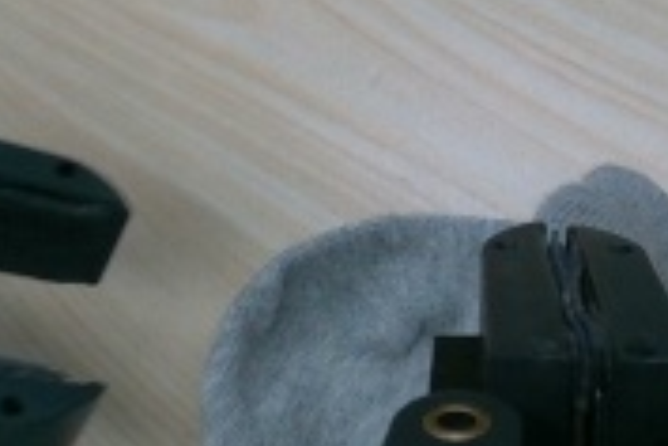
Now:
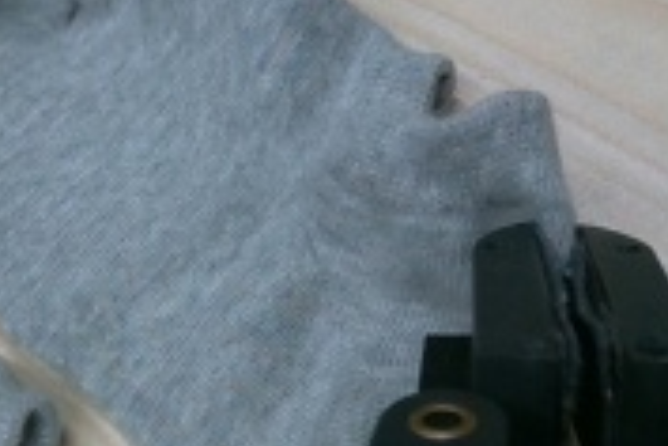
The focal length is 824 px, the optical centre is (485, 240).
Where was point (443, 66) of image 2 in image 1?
hidden
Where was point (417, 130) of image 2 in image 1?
hidden
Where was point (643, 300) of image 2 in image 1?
on the gripper
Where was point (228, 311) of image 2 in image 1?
out of view
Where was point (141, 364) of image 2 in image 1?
out of view
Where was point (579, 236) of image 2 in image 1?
on the gripper
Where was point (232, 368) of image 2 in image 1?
out of view
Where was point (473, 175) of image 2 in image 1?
out of view
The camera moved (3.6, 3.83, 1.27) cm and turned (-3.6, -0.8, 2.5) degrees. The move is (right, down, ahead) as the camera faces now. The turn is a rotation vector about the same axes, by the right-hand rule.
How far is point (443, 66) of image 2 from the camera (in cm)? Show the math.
Match in image 1: hidden, so can't triangulate
Estimated depth: about 13.5 cm
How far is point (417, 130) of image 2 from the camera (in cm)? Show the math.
Match in image 1: hidden, so can't triangulate
Estimated depth: about 11.2 cm
